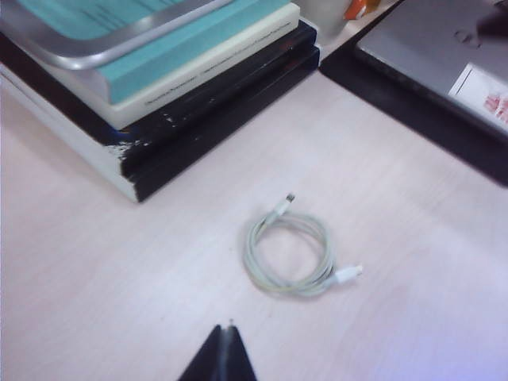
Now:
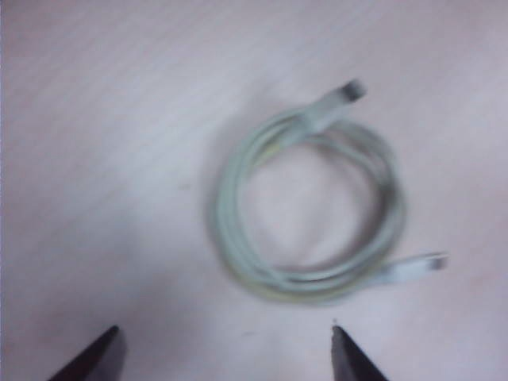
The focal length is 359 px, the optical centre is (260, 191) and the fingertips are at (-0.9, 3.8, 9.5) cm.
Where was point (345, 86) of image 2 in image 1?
[288, 195]
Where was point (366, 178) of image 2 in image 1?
[314, 238]
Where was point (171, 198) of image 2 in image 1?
[225, 253]
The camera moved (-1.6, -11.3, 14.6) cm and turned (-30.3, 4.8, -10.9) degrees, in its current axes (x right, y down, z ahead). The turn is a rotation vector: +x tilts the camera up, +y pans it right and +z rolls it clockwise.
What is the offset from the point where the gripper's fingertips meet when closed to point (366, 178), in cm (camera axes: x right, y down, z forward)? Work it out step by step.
In image 1: (314, 238)
Lens distortion: small
Corrected for the turn = (314, 238) rotated by (30.3, -4.8, 10.9) degrees = (294, 49)
Shift in y = 49 - 178 = -129 px
Pixels from centre = 49 - 191 = -142 px
Depth = (focal length × move down - pixels from centre × move ahead) / shift = (359 × (-11.3) - (-142) × 14.6) / (-129) = (-4056.7 - (-2073.2)) / (-129) = -1983.5 / (-129) = 15.4 cm
Right of the camera = (x - centre x) × depth / focal length = (366 - 260) × 15.4 / 359 = 4.5 cm
Down from the camera = (y - centre y) × depth / focal length = (178 - 191) × 15.4 / 359 = -0.6 cm
From the fingertips = (right, down, depth) - fingertips = (4.5, -0.6, 15.4) - (-0.9, 3.8, 9.5) = (5.4, -4.4, 5.9) cm
Between the fingers? no
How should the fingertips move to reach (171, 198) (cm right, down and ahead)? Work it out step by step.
In image 1: (225, 253)
Lens distortion: small
Corrected for the turn = (225, 253) rotated by (30.3, -4.8, 10.9) degrees = (198, 46)
Shift in y = 46 - 198 = -152 px
Pixels from centre = 46 - 191 = -145 px
Depth = (focal length × move down - pixels from centre × move ahead) / shift = (359 × (-11.3) - (-145) × 14.6) / (-152) = (-4056.7 - (-2117)) / (-152) = -1939.7 / (-152) = 12.8 cm
Right of the camera = (x - centre x) × depth / focal length = (171 - 260) × 12.8 / 359 = -3.2 cm
Down from the camera = (y - centre y) × depth / focal length = (198 - 191) × 12.8 / 359 = 0.2 cm
From the fingertips = (right, down, depth) - fingertips = (-3.2, 0.2, 12.8) - (-0.9, 3.8, 9.5) = (-2.3, -3.6, 3.3) cm
Between the fingers? no
